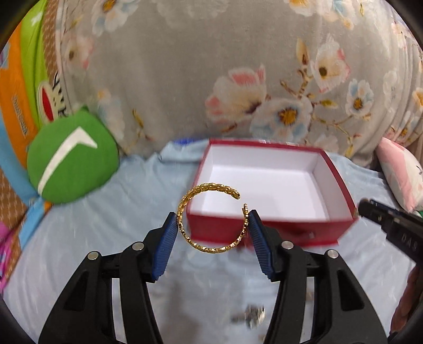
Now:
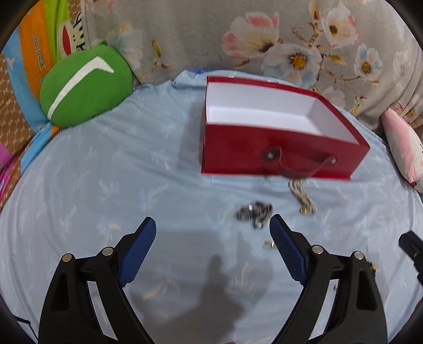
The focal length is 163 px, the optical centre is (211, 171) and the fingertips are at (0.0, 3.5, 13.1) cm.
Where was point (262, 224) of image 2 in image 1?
[255, 325]
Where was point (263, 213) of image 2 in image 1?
[257, 315]
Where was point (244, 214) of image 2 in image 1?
[239, 320]
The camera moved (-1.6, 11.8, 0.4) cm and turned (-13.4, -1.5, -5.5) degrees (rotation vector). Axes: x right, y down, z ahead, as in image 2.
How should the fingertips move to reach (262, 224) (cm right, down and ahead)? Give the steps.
Match in image 1: (255, 325)
Lens distortion: too large to triangulate
Estimated depth ~ 19.3 cm
Right of the camera ~ 6.4 cm
Down from the camera ~ 6.7 cm
From the fingertips = (right, down, depth) - fingertips = (6.4, 6.7, 19.3) - (0.0, 3.5, 13.1) = (6.4, 3.2, 6.2) cm
Is that point where the fingertips would close? no
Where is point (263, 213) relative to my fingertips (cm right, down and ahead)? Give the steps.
Match in image 1: (257, 315)
Lens distortion: too large to triangulate
Estimated depth ~ 19.9 cm
Right of the camera ~ 6.8 cm
Down from the camera ~ 5.4 cm
From the fingertips = (right, down, depth) - fingertips = (6.8, 5.4, 19.9) - (0.0, 3.5, 13.1) = (6.8, 1.9, 6.8) cm
Is that point where the fingertips would close? no
